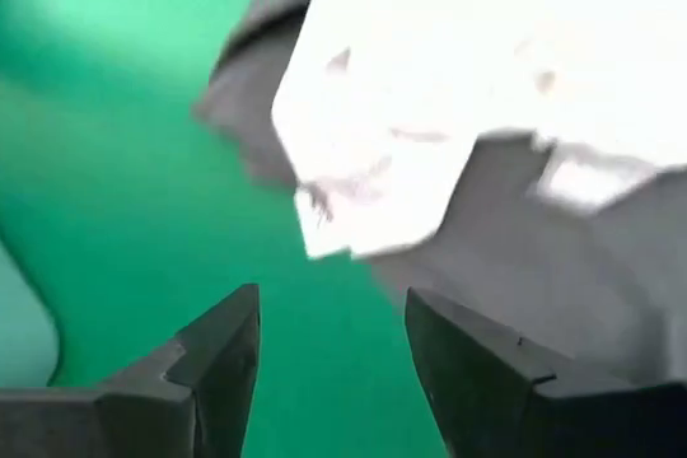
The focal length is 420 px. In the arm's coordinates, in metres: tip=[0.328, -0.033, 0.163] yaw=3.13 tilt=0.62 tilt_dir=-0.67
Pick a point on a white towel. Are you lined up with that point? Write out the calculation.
White towel: pixel (481, 115)
Where the gripper would land if lowered vertically: (442, 265)
Offset right in the picture: about 0.026 m
Offset up in the picture: about 0.071 m
Picture right, in the arm's axes = (cos(yaw), sin(yaw)) = (cos(3.13), sin(3.13)) = (-1.000, 0.012)
Picture up, in the arm's axes = (-sin(yaw), cos(yaw)) = (-0.012, -1.000)
Move = offset right * picture right + offset up * picture up = 0.026 * (-1.000, 0.012) + 0.071 * (-0.012, -1.000) = (-0.027, -0.071) m
New position = tip + move = (0.328, -0.033) + (-0.027, -0.071) = (0.301, -0.104) m
Length of the move = sqrt((-0.027)^2 + (-0.071)^2) = 0.076 m
Lined up (within 0.02 m)? 0.076 >= 0.02, so no
